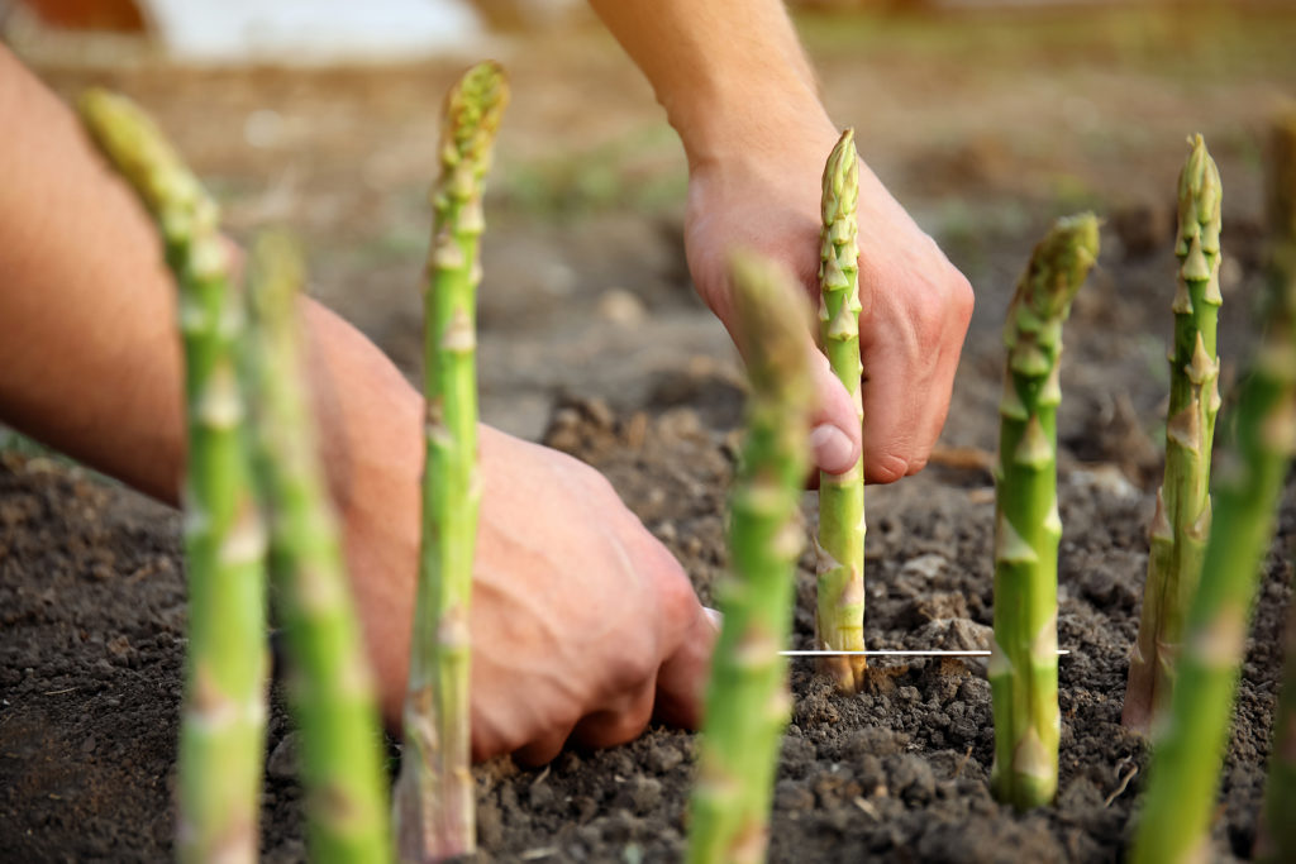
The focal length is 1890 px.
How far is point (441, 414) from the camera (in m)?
0.554
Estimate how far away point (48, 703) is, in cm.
75.2
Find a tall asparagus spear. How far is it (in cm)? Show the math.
Pixel: (1030, 520)
Opposite edges: (1015, 805), (1062, 219)
Apparent size = √((1062 - 1015)² + (805 - 219)²) = 588 px
True size ≈ 17.5 cm
Depth = focal length × true size / apparent size = 1890 × 17.5 / 588 = 56.2 cm
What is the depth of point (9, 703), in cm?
75.5
